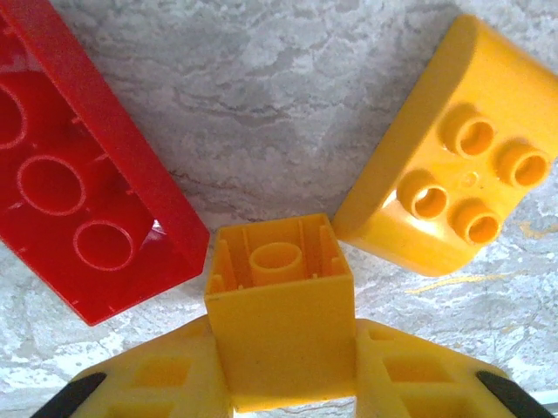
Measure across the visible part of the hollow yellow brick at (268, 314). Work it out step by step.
Real span ≈ 3.2 cm
Edges: (210, 323), (354, 302)
Span in the image = √((354 - 210)² + (323 - 302)²) = 146 px
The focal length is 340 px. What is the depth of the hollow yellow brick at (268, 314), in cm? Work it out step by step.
Distance from the camera = focal length · real span / span in the image = 340 · 3.2 / 146 = 7.5 cm
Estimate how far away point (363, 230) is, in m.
0.084
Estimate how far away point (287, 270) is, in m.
0.083
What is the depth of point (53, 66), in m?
0.060
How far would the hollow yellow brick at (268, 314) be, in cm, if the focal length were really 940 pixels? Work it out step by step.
Distance from the camera = focal length · real span / span in the image = 940 · 3.2 / 146 = 20.6 cm
